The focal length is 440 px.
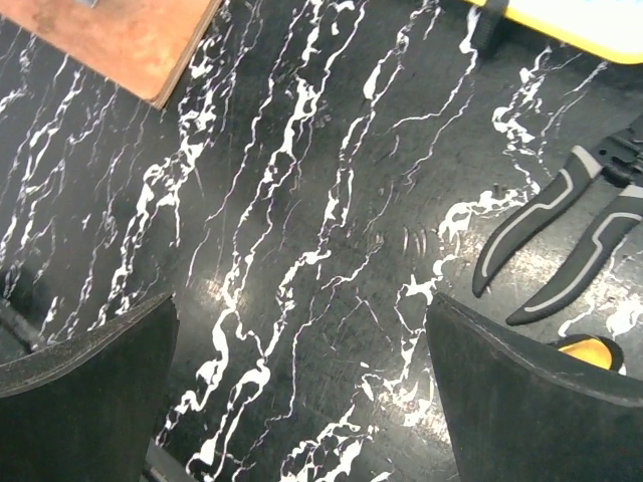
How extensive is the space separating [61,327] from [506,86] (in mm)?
458

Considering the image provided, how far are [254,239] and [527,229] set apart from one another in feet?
0.655

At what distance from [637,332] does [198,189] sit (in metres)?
0.333

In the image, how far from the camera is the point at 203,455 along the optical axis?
1.113 feet

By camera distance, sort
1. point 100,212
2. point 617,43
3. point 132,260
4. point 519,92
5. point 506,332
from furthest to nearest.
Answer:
point 100,212
point 132,260
point 519,92
point 617,43
point 506,332

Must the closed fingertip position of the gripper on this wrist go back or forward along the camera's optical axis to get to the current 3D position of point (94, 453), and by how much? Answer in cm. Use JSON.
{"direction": "back", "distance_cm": 6.0}

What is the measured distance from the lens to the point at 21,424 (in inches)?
2.56

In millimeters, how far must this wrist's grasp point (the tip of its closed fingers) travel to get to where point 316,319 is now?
174

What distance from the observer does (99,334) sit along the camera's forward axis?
0.101m

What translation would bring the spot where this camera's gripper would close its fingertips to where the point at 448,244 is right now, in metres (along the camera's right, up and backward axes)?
(0.090, 0.018, -0.140)

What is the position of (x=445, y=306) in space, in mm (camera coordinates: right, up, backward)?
(37, -20, -132)

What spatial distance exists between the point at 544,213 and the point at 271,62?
0.253 m

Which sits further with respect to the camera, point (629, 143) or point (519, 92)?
point (519, 92)

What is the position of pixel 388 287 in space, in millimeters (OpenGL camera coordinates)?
(45, -32, -301)

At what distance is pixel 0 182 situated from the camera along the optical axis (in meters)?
0.533

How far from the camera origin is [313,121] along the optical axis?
1.147ft

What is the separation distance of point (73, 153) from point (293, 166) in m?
0.288

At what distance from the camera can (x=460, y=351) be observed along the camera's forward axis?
0.117 meters

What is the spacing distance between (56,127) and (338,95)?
1.186ft

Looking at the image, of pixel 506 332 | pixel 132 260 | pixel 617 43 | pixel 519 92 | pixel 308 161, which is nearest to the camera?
pixel 506 332

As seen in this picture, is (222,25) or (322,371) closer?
(322,371)

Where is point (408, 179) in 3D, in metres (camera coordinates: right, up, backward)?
(0.061, 0.043, -0.308)

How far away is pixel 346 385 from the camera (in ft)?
0.987

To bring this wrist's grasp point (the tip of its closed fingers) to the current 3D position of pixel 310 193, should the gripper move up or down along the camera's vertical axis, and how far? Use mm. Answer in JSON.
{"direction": "up", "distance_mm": 58}

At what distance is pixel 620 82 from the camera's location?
263 mm

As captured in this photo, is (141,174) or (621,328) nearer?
(621,328)

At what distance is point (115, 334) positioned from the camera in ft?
0.331
